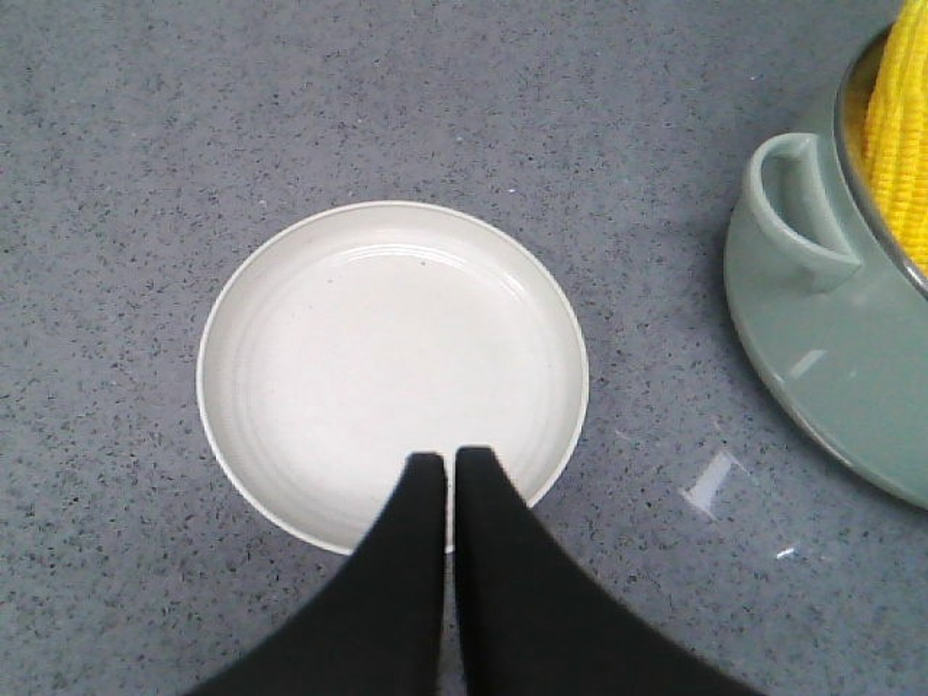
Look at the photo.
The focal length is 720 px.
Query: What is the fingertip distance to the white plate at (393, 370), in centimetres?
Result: roughly 25.7 centimetres
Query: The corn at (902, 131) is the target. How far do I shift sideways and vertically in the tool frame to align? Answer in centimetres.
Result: right by 20.2 centimetres, up by 3.0 centimetres
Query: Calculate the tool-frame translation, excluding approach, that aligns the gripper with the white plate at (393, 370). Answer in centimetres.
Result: left by 2.4 centimetres, down by 9.3 centimetres
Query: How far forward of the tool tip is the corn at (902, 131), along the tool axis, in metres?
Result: roughly 0.221 metres
